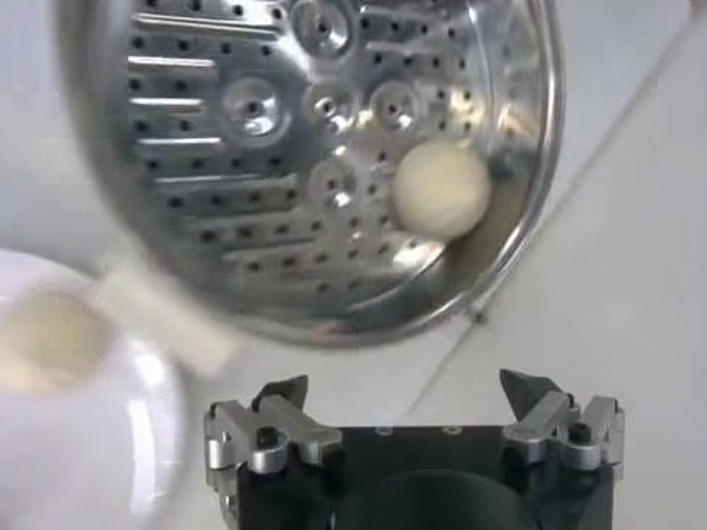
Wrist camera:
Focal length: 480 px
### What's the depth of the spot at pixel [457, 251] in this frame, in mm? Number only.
351

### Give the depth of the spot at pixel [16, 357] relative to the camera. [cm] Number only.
40.1

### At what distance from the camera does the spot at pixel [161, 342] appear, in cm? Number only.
26.4

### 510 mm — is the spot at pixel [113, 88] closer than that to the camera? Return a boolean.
True

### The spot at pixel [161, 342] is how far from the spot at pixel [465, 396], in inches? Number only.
14.8

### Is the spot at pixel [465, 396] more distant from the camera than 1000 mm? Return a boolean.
False

